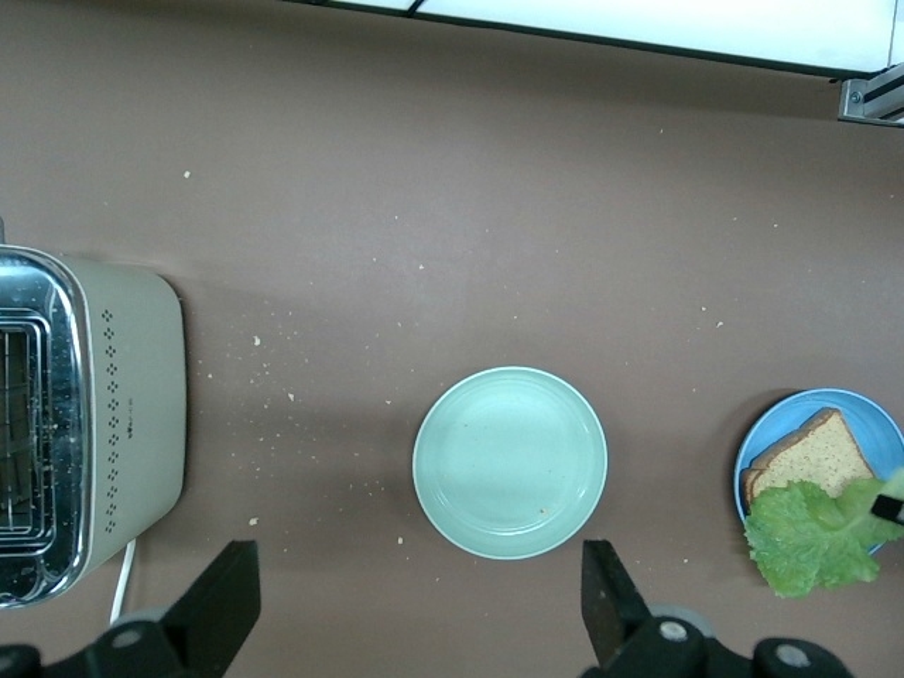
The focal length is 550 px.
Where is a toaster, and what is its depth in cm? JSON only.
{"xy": [92, 382], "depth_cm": 37.5}
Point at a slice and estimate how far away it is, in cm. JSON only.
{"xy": [821, 452], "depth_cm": 57.6}
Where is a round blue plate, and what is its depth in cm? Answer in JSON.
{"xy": [510, 448], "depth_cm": 56.9}
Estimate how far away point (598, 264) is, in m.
0.572
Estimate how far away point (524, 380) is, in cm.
56.0
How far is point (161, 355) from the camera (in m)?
0.482
